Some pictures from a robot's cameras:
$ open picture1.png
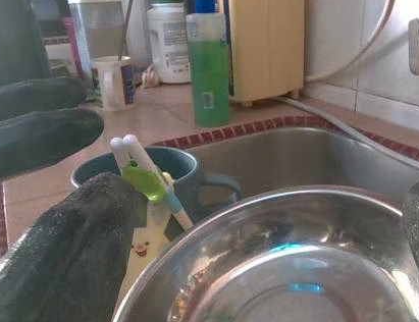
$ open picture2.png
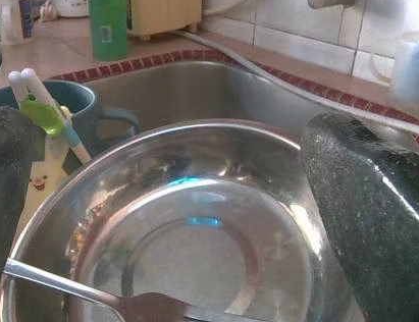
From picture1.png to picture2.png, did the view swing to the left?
no
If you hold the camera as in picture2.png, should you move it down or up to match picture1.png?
up
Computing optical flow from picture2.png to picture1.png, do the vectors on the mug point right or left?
right
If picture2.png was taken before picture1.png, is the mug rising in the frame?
no
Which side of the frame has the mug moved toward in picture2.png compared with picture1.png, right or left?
left
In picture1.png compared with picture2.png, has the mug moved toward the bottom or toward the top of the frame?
toward the bottom
